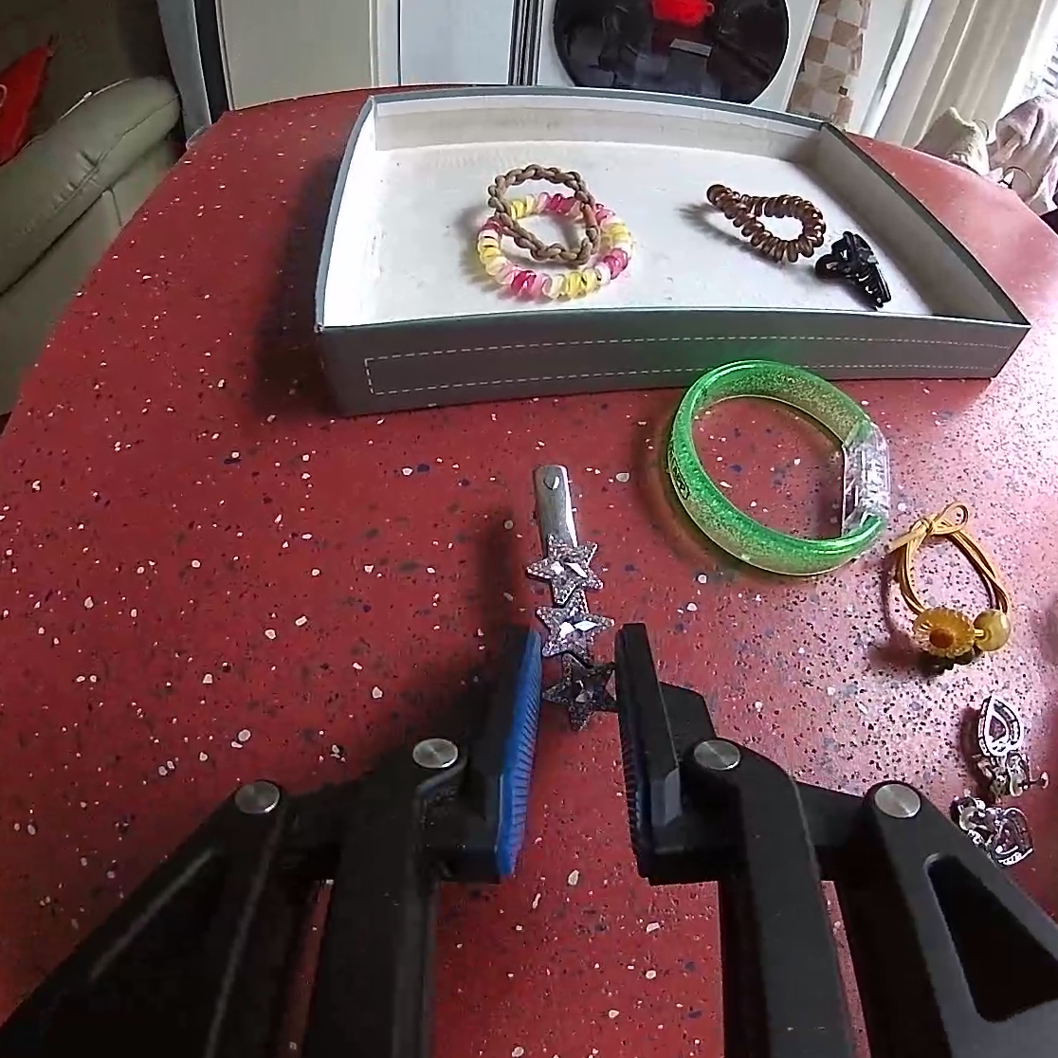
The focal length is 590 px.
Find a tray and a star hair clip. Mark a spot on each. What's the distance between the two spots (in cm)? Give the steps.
Tray: pixel (411, 324), depth ≈ 14.9 cm
Star hair clip: pixel (564, 564), depth ≈ 13.9 cm
Difference across the image ≈ 7.5 cm
Depth difference = 14.9 - 13.9 = 1.0 cm
Distance = √(difference across the image² + depth difference²) = √(7.5² + 1.0²) = 7.6 cm
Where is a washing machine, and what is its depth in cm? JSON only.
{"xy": [702, 16], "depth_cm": 88.6}
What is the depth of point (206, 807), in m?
0.107
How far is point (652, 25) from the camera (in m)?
0.902
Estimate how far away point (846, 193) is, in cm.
31.1
